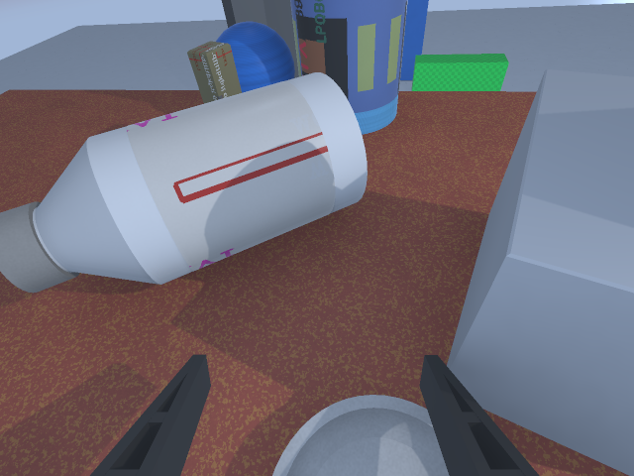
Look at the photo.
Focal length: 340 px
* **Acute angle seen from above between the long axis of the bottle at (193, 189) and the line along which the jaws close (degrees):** 28
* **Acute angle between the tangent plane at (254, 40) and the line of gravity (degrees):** 53
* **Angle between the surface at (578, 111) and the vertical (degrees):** 90
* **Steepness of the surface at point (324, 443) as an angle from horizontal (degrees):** 48
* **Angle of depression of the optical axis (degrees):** 46
